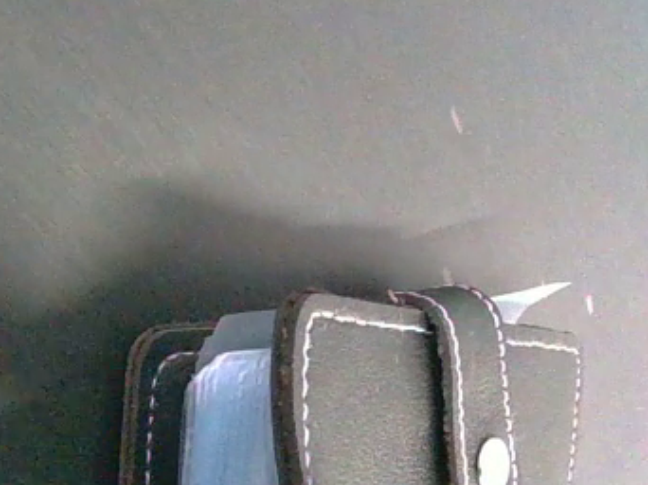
<question>Let me check the distance from the surface at x=143, y=463 to the surface at x=561, y=451. Reply in plain English.</question>
<answer>In the real scene, the surface at x=143, y=463 and the surface at x=561, y=451 are separated by 103 millimeters, point to point.</answer>
<question>Where along the depth axis is the surface at x=451, y=434, counting from the camera? Reply in plain English.</question>
<answer>The camera is separated from the surface at x=451, y=434 by 123 millimeters.</answer>
<question>In three-dimensional space, how far apart are the surface at x=67, y=254 and the surface at x=55, y=379? Reply in plain English.</question>
<answer>Measured in 3D, the distance from the surface at x=67, y=254 to the surface at x=55, y=379 is 16 millimeters.</answer>
<question>I want to know how far the surface at x=150, y=425 is from the surface at x=84, y=292. Reply in plain English.</question>
<answer>The Euclidean distance from the surface at x=150, y=425 to the surface at x=84, y=292 measures 20 millimeters.</answer>
